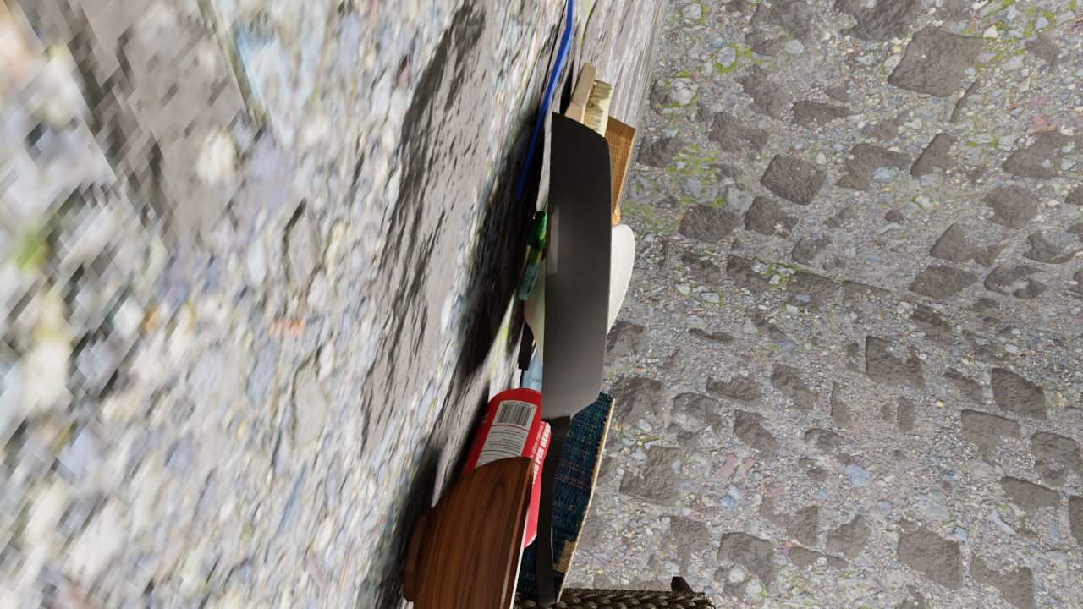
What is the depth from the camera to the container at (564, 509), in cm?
80.9
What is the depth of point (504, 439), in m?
0.614
